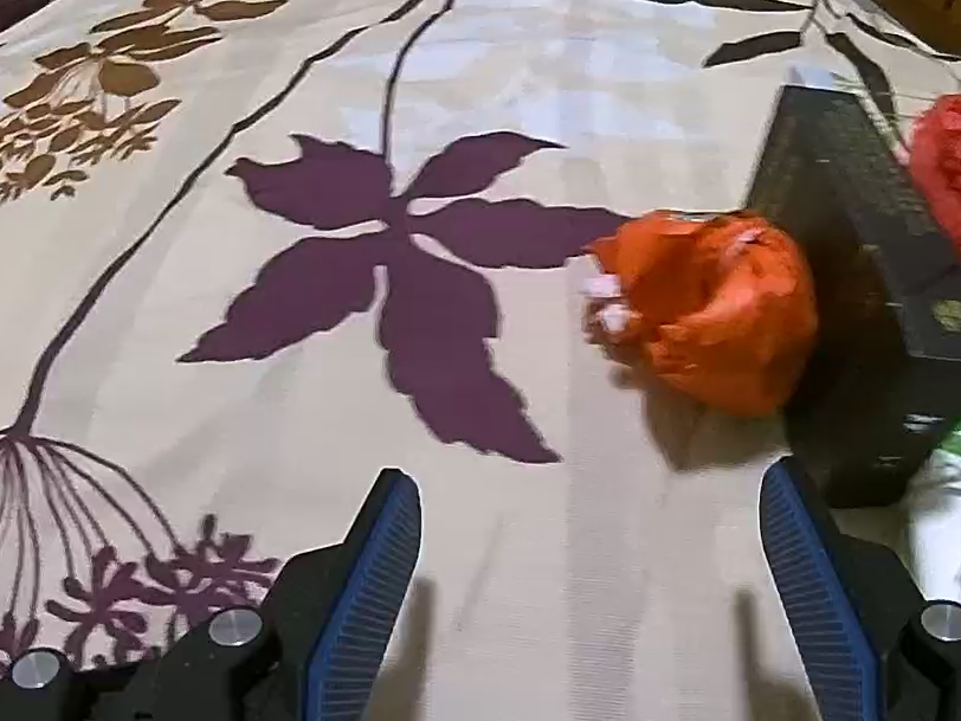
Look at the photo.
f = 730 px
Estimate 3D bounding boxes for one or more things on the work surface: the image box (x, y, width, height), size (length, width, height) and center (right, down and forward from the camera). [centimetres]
- orange plastic bag: [587, 212, 230, 204]; [5.2, 3.4, 3.9]; [4.5, -0.8, 15.5] cm

